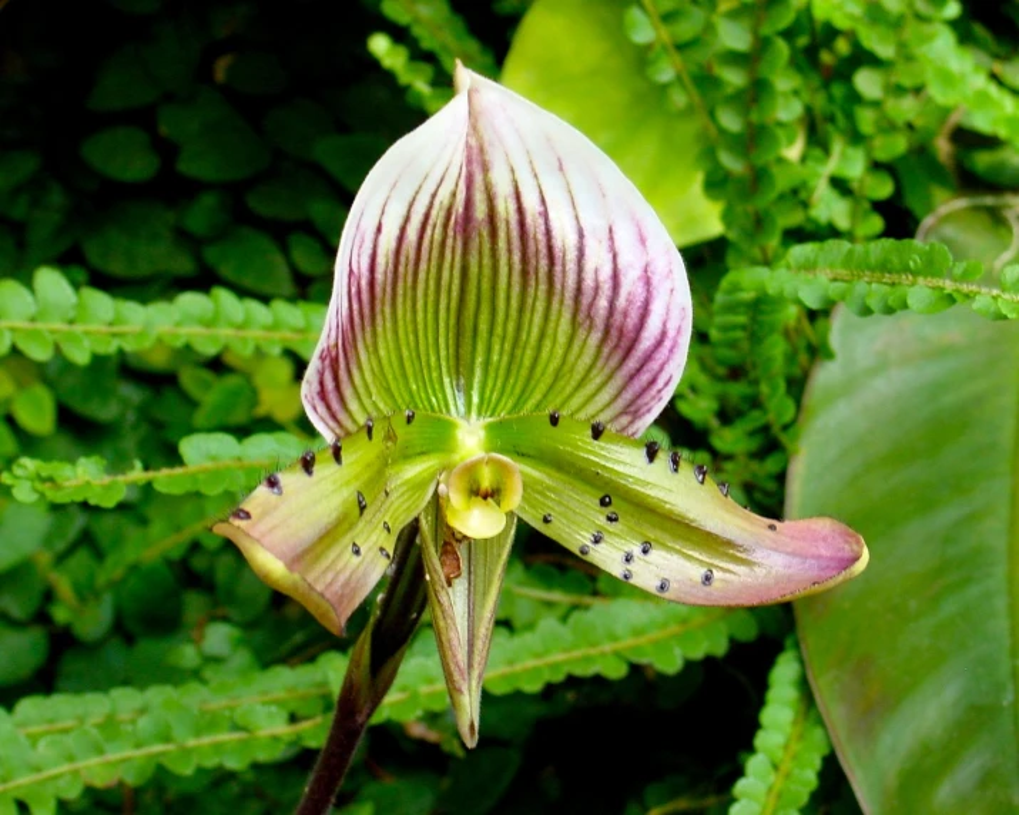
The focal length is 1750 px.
What is the Euclidean distance between the lateral petal located at (664, 519) and pixel (127, 573) (cm)? A rough figure will do. Answer: Approximately 15 cm
What is the Euclidean distance between pixel (107, 643) and pixel (590, 245) (cm)? A rough figure will do. Answer: Approximately 16 cm
Are the camera and pixel (590, 245) separated by more than 10 cm? Answer: Yes
What's the depth to the lateral petal located at (664, 519) (cm)? A rough figure will do. Answer: Approximately 25 cm
